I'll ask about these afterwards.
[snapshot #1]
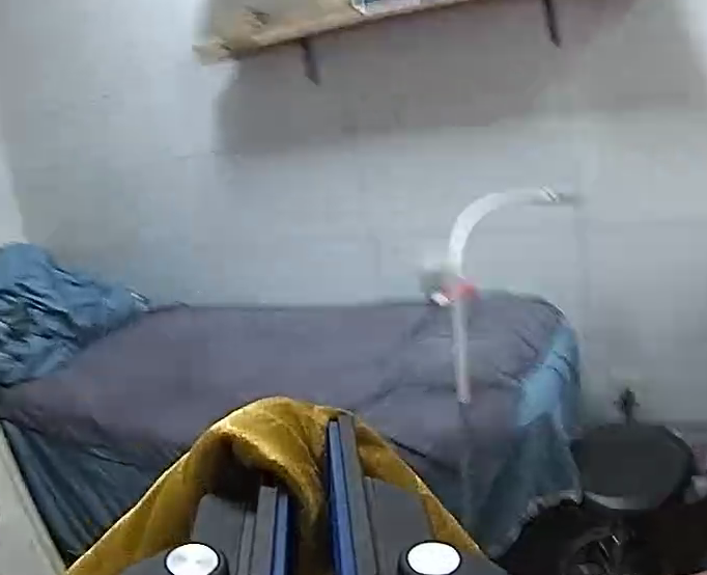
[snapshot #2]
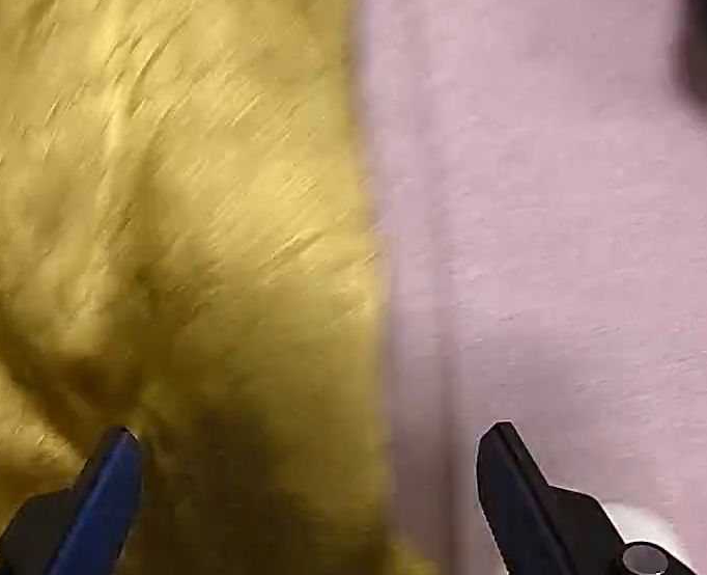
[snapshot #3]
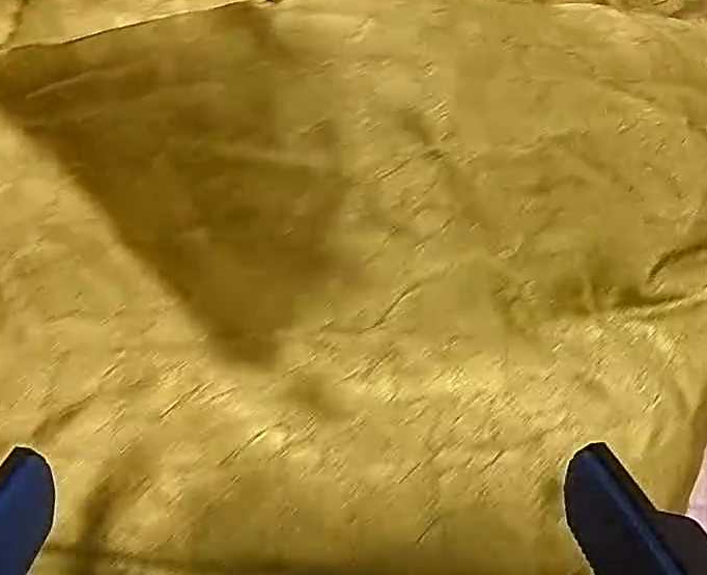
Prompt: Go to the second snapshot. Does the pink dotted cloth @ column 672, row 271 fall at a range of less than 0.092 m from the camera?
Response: no

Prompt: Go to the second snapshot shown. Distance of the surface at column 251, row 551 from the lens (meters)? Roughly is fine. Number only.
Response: 0.1

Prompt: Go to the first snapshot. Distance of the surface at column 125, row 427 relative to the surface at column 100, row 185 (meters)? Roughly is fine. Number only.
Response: 1.1

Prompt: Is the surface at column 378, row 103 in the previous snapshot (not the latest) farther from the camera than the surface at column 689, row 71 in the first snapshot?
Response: no

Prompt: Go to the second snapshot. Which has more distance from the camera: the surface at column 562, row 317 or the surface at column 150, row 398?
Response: surface at column 562, row 317

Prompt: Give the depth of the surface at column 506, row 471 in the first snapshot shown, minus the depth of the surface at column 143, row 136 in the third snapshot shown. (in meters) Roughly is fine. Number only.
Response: 1.0

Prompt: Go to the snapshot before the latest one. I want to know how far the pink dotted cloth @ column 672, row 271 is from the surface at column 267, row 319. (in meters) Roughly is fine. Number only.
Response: 0.1

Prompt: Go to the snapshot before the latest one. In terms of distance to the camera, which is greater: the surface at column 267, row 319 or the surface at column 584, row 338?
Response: surface at column 584, row 338

